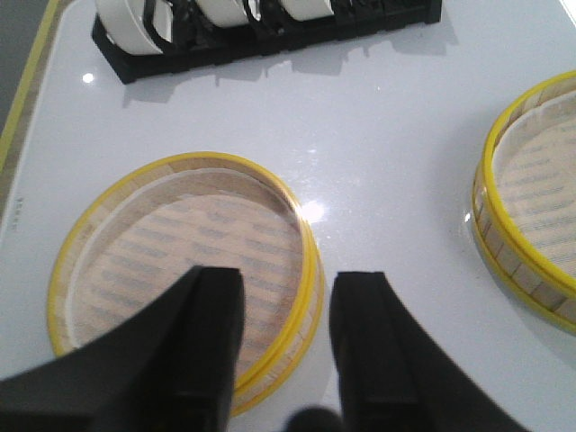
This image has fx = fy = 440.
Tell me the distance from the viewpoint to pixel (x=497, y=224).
0.326 meters
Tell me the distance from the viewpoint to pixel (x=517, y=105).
0.368 meters
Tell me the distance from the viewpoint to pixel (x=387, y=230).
0.405 meters
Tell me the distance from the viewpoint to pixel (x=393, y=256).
0.392 meters
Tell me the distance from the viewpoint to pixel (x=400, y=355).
0.084 meters
